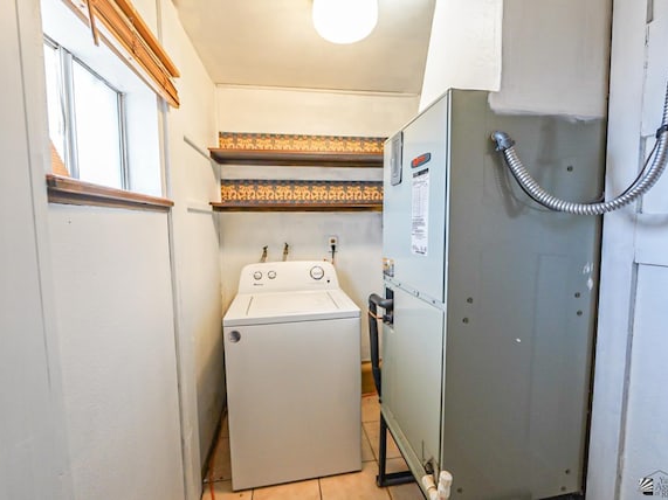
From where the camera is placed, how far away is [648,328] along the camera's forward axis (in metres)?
0.79

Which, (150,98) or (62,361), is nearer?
(62,361)

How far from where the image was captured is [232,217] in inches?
88.2

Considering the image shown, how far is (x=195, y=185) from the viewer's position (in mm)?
1659

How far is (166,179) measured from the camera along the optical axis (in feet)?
4.10

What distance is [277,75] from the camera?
2009mm

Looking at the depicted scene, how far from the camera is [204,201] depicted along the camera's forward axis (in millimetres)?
1819

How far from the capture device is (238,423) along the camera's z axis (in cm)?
155

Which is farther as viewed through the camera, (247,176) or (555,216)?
(247,176)

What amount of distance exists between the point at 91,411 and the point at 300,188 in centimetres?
182

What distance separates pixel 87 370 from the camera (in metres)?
0.73

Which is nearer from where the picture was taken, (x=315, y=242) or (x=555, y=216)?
(x=555, y=216)

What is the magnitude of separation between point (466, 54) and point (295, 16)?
2.97 feet

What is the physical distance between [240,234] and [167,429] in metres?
1.36

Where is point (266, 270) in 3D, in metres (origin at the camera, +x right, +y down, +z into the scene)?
(-0.48, 0.15, 2.13)

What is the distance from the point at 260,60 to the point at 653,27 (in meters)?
1.74

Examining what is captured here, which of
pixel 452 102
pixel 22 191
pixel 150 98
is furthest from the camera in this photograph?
pixel 150 98

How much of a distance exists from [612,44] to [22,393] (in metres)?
1.64

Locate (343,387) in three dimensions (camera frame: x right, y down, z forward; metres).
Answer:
(0.05, 0.75, 1.63)

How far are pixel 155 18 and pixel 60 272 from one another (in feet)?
3.52

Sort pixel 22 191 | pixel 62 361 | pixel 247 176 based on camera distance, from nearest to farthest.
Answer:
pixel 22 191 < pixel 62 361 < pixel 247 176

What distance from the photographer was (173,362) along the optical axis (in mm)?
1246

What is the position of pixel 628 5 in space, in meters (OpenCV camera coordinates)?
(0.80, -0.66, 0.81)
